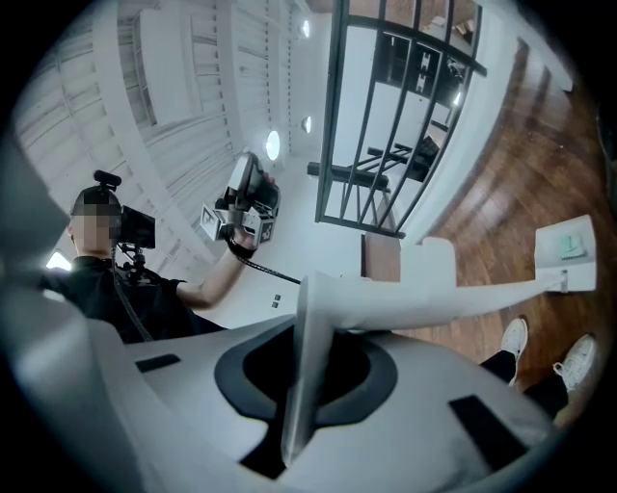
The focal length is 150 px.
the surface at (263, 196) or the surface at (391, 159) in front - the surface at (263, 196)
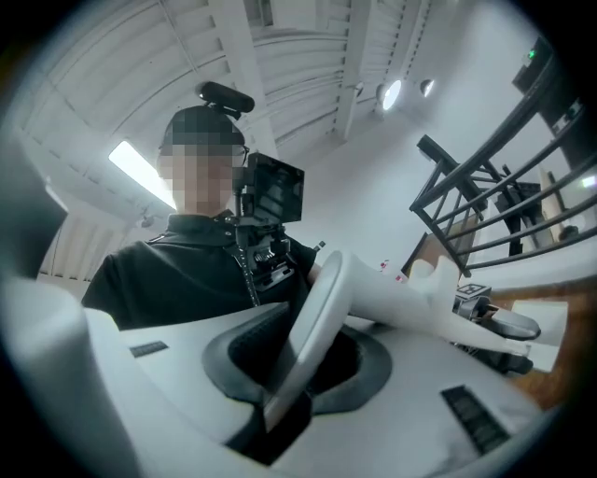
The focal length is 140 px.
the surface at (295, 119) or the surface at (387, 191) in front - the surface at (295, 119)
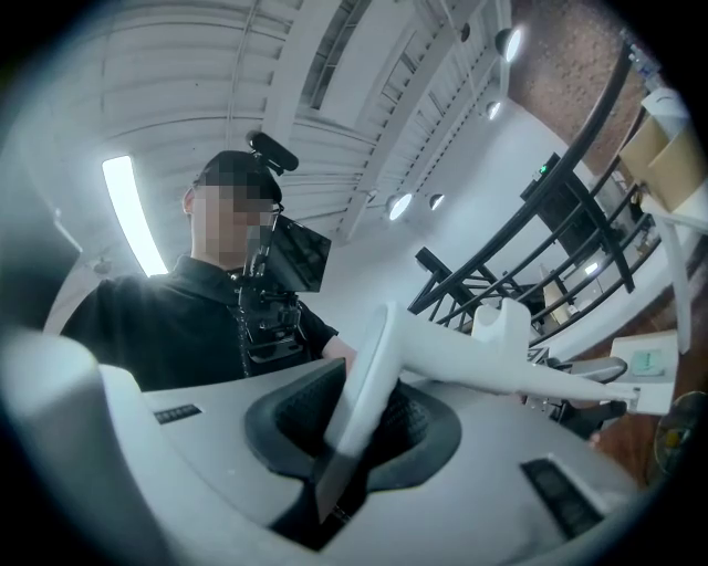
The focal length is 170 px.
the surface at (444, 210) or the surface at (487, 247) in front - the surface at (487, 247)
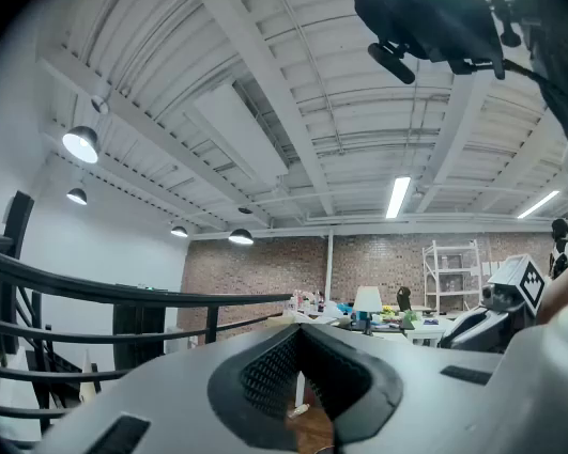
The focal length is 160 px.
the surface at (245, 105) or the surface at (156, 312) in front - the surface at (245, 105)
